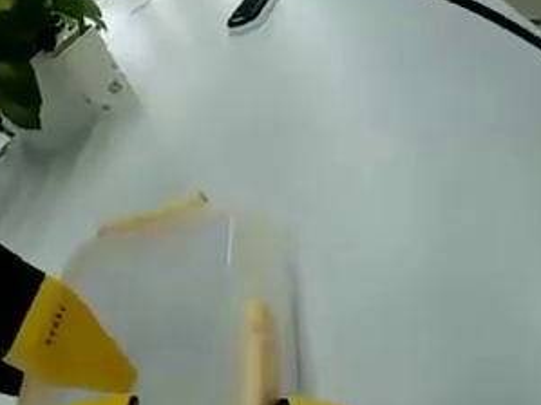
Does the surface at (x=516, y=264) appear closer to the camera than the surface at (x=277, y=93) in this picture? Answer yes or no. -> Yes
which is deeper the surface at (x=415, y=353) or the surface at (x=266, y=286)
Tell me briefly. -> I think the surface at (x=266, y=286).
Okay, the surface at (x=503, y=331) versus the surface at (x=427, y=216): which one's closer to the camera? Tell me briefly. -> Closer: the surface at (x=503, y=331)
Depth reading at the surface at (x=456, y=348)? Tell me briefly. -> 0.154 m from the camera.
